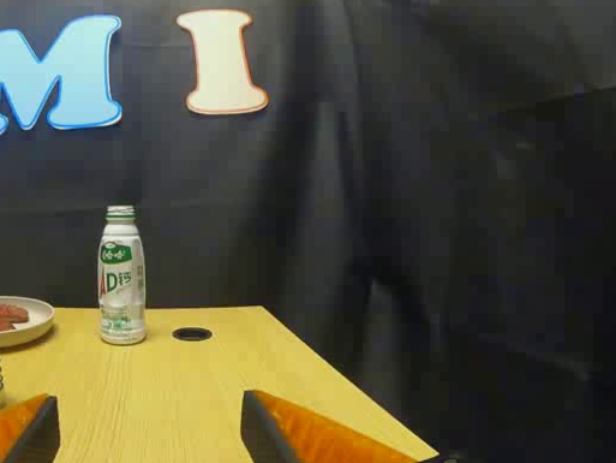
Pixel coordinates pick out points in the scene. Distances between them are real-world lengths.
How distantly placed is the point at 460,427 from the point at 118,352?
62.0cm

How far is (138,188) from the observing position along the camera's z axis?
2.172ft

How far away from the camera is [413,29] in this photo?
2.340ft

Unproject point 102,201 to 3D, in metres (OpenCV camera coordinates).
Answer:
(-0.364, -0.066, 0.636)

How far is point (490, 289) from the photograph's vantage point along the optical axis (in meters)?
0.62

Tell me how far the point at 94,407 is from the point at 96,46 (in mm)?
746

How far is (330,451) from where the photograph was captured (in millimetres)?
104

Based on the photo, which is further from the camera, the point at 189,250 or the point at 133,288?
the point at 189,250

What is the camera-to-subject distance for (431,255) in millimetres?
720

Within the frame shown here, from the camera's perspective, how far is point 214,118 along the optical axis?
72.1cm

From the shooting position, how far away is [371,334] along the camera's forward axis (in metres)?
0.83

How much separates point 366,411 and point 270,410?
8.65 inches

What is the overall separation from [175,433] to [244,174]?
22.79 inches

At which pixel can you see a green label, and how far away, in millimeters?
(121, 278), 446 millimeters

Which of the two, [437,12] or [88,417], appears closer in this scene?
[88,417]

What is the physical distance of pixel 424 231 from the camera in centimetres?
73.5

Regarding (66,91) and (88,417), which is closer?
(88,417)

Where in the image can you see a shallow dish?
[40,321]

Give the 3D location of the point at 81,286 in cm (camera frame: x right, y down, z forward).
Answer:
(-40.4, 11.8, 62.0)
